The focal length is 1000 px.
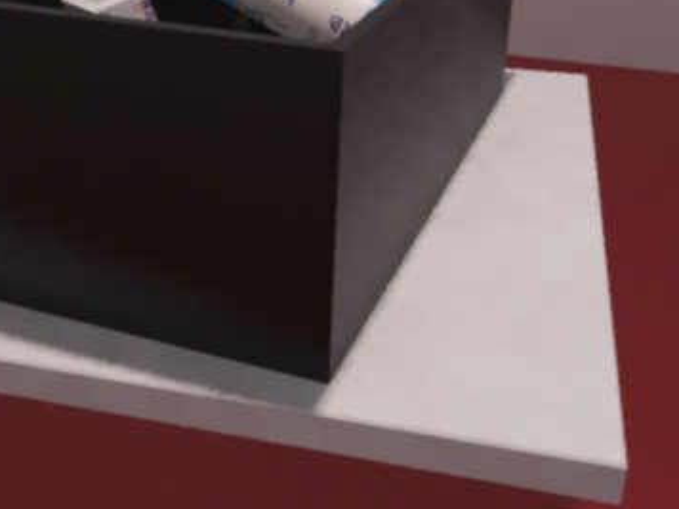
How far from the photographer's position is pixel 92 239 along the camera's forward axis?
2.152ft

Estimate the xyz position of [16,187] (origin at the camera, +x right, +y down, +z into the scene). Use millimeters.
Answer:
(-218, -44, 658)

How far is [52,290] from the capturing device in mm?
688

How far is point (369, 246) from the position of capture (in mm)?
677

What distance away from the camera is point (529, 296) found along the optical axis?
2.475ft

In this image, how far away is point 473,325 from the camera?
0.716 metres

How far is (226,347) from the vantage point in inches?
25.95

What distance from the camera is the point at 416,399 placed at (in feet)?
2.090

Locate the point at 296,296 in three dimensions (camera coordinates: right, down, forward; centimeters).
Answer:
(-2.7, 2.6, 62.2)

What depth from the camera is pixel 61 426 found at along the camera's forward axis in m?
1.995

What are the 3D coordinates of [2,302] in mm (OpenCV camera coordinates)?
(-243, 35, 709)

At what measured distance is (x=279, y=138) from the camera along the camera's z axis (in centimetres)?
57.6
